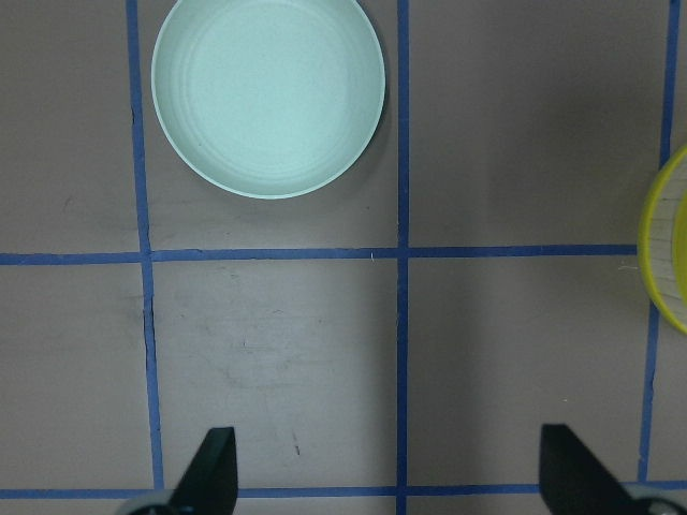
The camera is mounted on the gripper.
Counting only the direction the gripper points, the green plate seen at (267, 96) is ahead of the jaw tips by 30.7 cm.
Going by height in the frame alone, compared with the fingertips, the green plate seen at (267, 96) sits higher.
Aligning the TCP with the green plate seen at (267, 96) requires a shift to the left.
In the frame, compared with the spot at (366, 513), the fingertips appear higher.
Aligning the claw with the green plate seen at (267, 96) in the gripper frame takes 8.4 cm left and 17.4 cm up.
